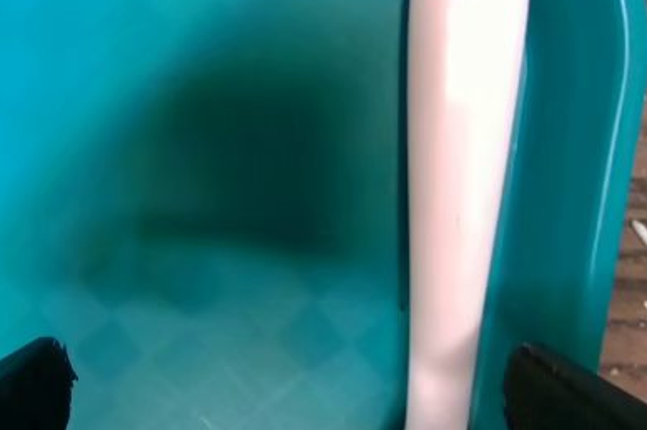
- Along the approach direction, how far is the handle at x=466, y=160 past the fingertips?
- 2.4 cm
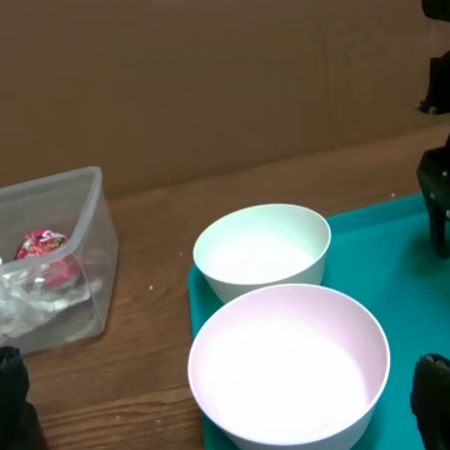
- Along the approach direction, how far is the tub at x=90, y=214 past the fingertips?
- 25.2 cm
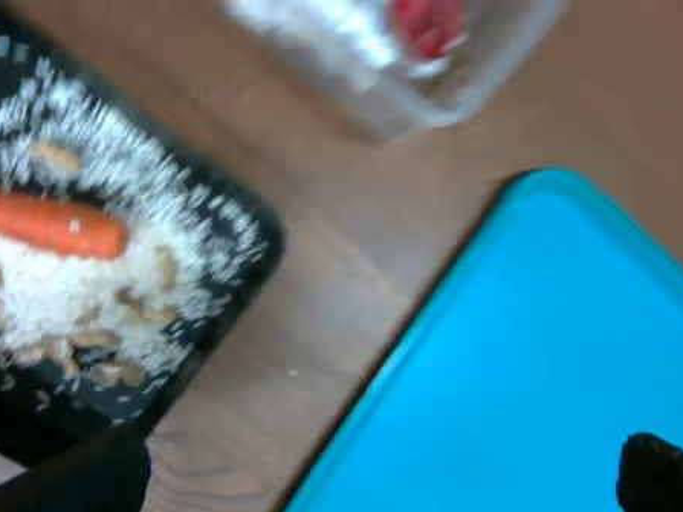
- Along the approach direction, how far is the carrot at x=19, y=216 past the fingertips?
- 18.0 cm
